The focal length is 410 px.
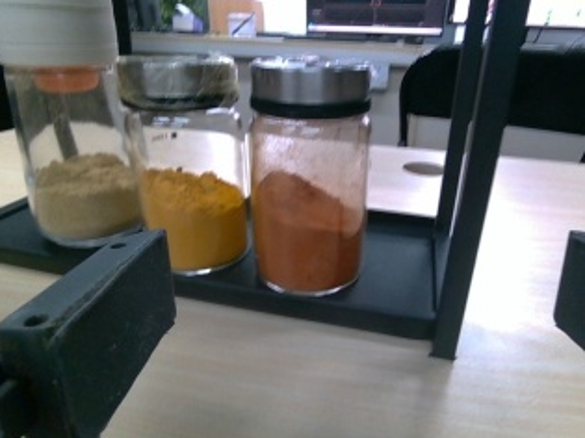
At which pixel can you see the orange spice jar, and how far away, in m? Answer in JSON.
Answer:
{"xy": [311, 173], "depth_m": 0.221}

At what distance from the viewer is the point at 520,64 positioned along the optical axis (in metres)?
0.863

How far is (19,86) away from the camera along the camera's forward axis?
26.8 cm

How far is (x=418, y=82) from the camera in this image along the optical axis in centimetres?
97.8

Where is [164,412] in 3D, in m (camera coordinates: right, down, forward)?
(-0.059, 0.091, 0.193)

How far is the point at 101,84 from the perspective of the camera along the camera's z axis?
0.274m

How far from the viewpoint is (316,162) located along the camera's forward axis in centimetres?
21.8

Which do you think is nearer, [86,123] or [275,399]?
[275,399]

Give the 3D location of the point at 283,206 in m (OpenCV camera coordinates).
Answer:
(-0.005, -0.007, 0.231)

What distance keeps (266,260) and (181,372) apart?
80 millimetres

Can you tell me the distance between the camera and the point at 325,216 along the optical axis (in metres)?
0.230

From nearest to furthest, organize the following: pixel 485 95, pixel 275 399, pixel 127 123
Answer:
pixel 485 95 < pixel 275 399 < pixel 127 123

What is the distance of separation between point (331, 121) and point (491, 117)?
7.9cm

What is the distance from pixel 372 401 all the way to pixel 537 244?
0.787 feet

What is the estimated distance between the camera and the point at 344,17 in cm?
182.7

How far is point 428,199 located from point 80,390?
16.59 inches

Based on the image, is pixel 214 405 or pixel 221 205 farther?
pixel 221 205

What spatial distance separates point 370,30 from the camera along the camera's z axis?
1.815 m

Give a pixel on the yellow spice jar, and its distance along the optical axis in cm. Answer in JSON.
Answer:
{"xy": [184, 164], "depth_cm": 24.7}
